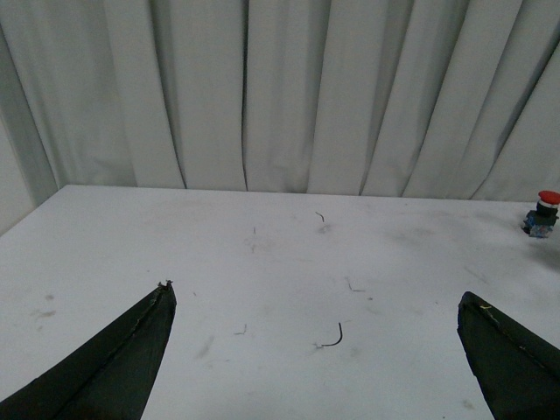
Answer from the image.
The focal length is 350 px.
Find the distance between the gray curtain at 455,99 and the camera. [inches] 22.0
